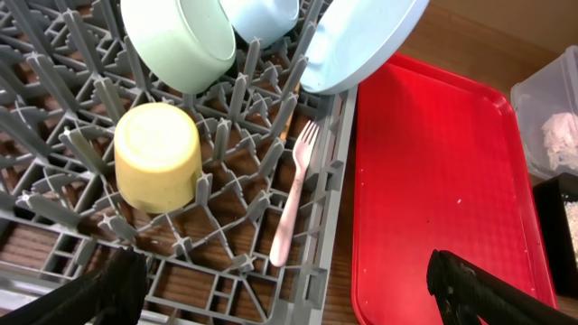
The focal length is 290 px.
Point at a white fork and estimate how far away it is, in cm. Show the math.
Pixel: (293, 195)
Edges: (275, 265), (310, 121)
Apparent size = √((310 − 275)² + (265 − 121)²) = 148 px
Actual size ≈ 15.9 cm
Distance from the camera = focal length × actual size ÷ apparent size = 290 × 15.9 ÷ 148 = 31.2 cm
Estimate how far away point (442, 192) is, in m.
0.409
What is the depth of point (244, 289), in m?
0.289
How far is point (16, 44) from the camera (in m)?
0.303
